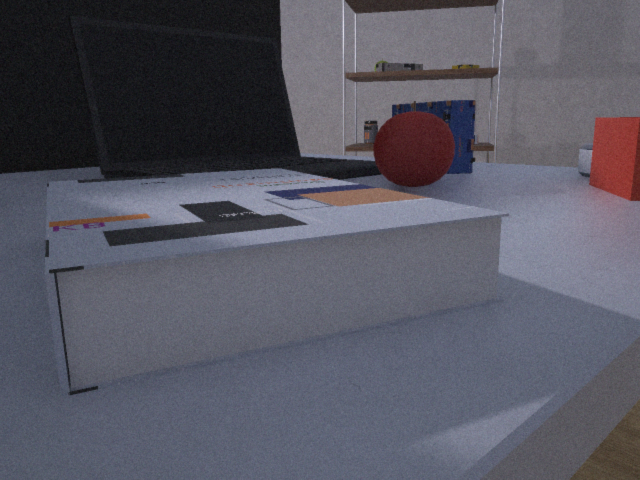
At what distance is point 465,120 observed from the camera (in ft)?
2.072

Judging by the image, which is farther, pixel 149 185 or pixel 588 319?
pixel 149 185

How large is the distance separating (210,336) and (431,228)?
8.1cm

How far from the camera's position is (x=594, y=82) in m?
3.584

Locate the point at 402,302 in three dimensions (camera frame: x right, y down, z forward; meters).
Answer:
(0.028, 0.021, 0.181)

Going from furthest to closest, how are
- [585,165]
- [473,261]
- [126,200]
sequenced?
[585,165] → [126,200] → [473,261]

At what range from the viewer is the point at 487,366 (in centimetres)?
14.8

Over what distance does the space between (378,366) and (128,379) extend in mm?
68

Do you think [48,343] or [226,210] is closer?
[48,343]

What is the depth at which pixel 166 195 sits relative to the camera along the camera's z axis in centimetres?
25.2

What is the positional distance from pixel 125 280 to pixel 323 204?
9.9 cm

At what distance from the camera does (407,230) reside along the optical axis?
0.577 feet

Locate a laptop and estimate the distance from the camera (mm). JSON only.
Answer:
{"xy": [190, 102], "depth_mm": 702}

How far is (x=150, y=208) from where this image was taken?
0.216 metres

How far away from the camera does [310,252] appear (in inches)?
6.35

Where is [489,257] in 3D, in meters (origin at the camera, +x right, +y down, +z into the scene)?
(0.062, 0.006, 0.195)

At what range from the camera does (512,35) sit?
3.628 m

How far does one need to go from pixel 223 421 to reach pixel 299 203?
0.115 metres
